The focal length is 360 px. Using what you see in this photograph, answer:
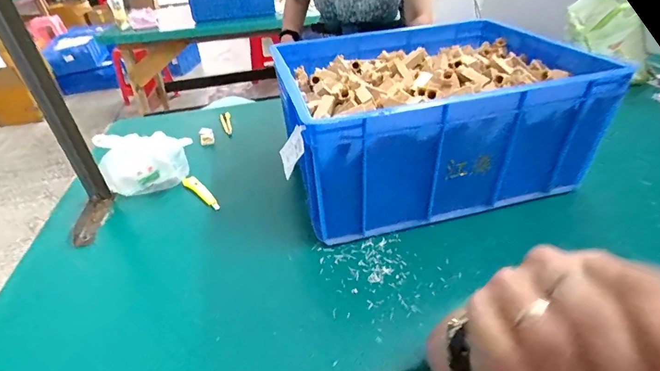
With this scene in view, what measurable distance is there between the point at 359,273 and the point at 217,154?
517mm

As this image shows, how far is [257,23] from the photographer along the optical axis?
2007 mm

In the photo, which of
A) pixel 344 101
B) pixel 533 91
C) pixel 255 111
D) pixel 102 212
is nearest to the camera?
pixel 533 91

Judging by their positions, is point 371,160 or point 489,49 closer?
point 371,160

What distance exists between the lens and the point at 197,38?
6.658ft

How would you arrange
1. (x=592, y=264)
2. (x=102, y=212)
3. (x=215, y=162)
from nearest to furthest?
(x=592, y=264) < (x=102, y=212) < (x=215, y=162)

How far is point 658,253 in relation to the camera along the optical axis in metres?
0.72

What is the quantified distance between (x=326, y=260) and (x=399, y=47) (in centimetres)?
51.7

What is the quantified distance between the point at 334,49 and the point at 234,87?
204.9 cm

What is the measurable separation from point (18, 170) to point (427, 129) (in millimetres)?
2461

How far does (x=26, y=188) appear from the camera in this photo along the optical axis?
1.97 meters

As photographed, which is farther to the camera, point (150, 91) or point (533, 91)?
point (150, 91)

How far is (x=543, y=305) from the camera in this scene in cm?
14.5

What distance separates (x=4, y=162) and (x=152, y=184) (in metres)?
2.06

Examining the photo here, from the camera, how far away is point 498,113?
525 millimetres

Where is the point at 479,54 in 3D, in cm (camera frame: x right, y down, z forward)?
(31.0, -27.0, 75.3)

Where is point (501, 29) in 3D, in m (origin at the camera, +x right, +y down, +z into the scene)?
(0.342, -0.311, 0.727)

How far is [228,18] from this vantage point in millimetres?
1973

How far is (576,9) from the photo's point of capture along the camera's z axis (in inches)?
42.04

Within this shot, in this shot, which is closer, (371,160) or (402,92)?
(371,160)

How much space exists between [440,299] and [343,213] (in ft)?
0.62

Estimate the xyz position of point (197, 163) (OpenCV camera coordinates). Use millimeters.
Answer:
(-323, -52, 881)

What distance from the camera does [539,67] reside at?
0.65 meters
